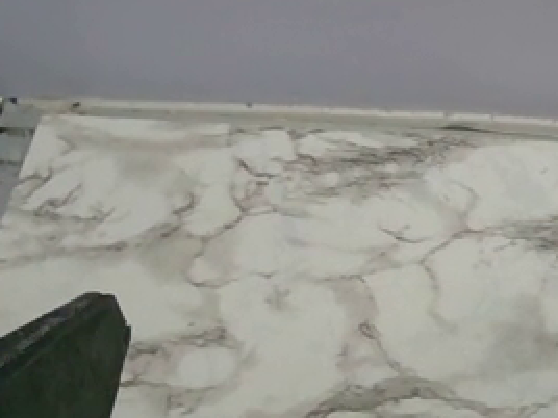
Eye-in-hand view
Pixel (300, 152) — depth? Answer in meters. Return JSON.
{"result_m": 0.637}
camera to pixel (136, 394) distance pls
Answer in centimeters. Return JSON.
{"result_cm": 55.0}
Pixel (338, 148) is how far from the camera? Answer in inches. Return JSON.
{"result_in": 25.0}
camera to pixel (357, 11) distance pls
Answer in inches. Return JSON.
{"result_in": 22.9}
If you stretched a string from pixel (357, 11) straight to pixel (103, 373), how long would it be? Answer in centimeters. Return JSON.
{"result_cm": 46.8}
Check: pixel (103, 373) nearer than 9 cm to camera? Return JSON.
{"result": false}
